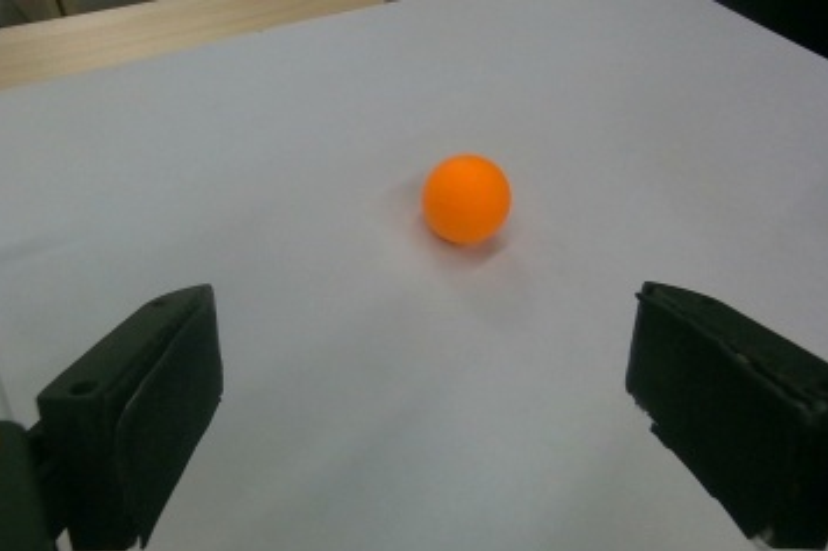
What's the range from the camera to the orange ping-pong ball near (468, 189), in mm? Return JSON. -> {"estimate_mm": 215}
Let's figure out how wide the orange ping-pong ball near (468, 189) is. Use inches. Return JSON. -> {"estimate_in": 1.5}
